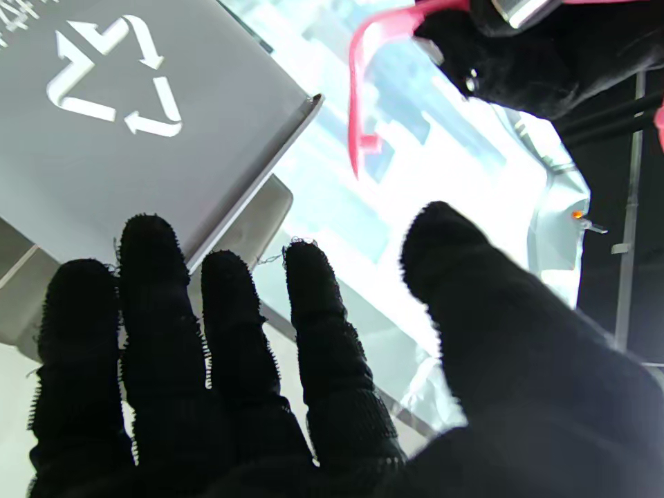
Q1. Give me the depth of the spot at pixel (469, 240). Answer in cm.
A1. Around 8.0 cm.

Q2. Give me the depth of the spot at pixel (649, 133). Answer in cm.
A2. Around 302.9 cm.

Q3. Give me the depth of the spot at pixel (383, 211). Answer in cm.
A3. Around 70.0 cm.

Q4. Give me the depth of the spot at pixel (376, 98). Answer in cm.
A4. Around 77.2 cm.

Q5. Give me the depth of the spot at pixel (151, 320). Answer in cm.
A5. Around 8.7 cm.

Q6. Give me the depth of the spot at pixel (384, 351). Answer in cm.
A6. Around 63.0 cm.

